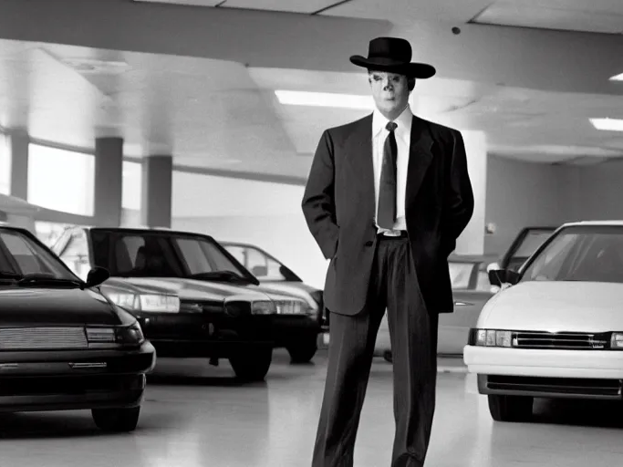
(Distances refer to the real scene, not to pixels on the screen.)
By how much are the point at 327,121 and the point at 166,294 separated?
911 centimetres

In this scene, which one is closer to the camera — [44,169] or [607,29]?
[607,29]

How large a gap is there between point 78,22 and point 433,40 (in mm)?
4156

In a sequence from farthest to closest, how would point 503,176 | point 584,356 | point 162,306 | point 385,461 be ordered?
point 503,176 > point 162,306 > point 584,356 > point 385,461

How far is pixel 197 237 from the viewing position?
13.0 meters

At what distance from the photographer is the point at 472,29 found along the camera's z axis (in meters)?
16.0

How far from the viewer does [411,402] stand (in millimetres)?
5332

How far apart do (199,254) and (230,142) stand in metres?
8.84

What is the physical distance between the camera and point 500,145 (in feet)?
66.0

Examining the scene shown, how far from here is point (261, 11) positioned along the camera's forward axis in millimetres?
15347

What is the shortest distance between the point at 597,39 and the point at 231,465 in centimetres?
1096

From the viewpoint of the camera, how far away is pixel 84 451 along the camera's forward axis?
23.0 ft

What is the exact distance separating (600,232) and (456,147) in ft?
15.5

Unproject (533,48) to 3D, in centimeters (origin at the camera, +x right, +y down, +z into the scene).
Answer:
(267, -223, 1624)

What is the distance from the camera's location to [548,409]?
10.2 meters

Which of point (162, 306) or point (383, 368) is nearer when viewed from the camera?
point (162, 306)

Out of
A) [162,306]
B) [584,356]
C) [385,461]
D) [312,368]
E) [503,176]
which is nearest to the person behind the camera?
[385,461]

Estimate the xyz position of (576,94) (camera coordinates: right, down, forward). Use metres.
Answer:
(3.40, -1.78, 17.25)

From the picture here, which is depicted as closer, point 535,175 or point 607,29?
point 607,29

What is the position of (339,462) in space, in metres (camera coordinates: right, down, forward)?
(0.11, 0.91, 5.32)

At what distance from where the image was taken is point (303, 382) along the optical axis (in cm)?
1230

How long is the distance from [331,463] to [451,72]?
11740 mm

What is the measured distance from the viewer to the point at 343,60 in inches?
631
